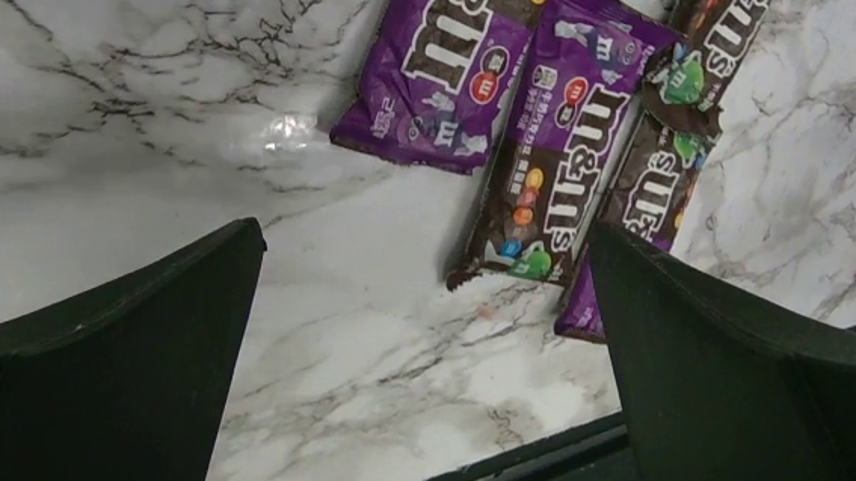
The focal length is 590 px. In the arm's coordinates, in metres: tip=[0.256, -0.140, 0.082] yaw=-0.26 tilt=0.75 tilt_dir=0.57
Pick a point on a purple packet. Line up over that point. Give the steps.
Purple packet: pixel (592, 47)
Going straight down, the gripper lands at: (329, 161)
Gap right in the picture ≈ 0.101 m
Gap up in the picture ≈ 0.031 m
Picture right, in the arm's axes = (cos(yaw), sin(yaw)) = (cos(-0.26), sin(-0.26)) = (0.966, -0.257)
Picture up, in the arm's axes = (-sin(yaw), cos(yaw)) = (0.257, 0.966)
Move = gap right * picture right + gap up * picture up = 0.101 * (0.966, -0.257) + 0.031 * (0.257, 0.966) = (0.106, 0.004) m
New position = tip + move = (0.256, -0.140) + (0.106, 0.004) = (0.362, -0.136) m
Distance to move = sqrt(0.106^2 + 0.004^2) = 0.106 m
Lined up before moving (within 0.02 m)? 0.106 >= 0.02, so no
